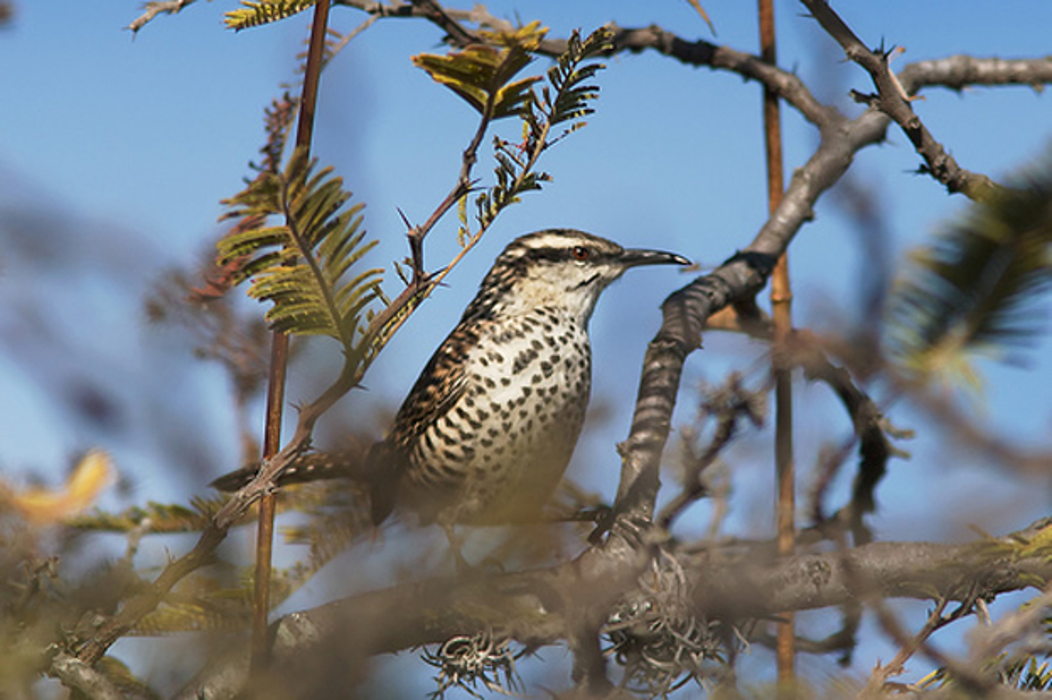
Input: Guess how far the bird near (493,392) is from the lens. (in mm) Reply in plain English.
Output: It's roughly 515 mm from the lens.
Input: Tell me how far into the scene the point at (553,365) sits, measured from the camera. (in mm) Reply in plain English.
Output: Somewhere near 525 mm.
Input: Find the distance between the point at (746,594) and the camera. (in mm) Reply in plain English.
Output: 282 mm or so.
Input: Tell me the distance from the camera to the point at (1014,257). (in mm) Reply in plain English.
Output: 324 mm.
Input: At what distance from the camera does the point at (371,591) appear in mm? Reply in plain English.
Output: It's roughly 264 mm from the lens.
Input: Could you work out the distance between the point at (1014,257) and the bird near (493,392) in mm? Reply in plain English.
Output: About 221 mm apart.
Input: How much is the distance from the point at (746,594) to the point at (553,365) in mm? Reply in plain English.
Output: It's about 248 mm.
